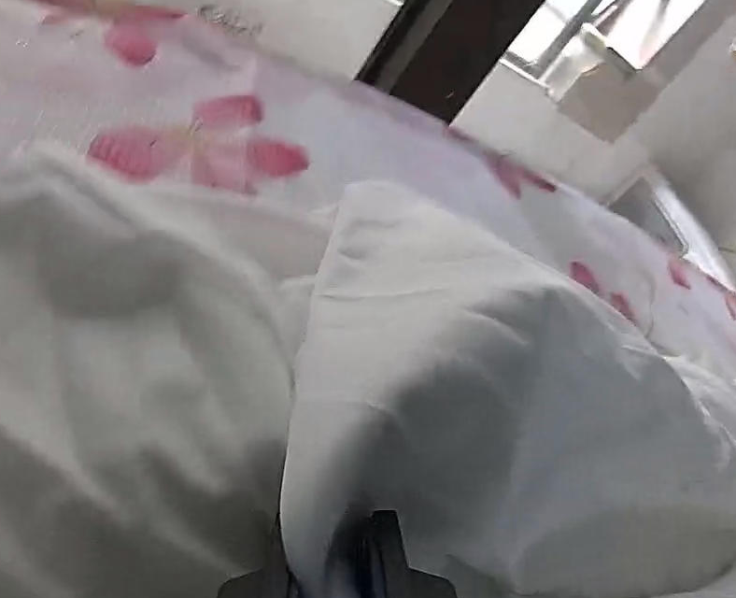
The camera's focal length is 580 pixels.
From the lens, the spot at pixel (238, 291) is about 160 mm away.
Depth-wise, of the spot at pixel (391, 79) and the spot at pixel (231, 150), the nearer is the spot at pixel (231, 150).
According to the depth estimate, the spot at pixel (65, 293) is 134 mm from the camera.
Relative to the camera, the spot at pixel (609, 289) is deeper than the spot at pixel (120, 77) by 119 mm.
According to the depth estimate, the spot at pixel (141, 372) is 133 mm from the camera.
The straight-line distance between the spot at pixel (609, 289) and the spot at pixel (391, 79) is 233 mm.
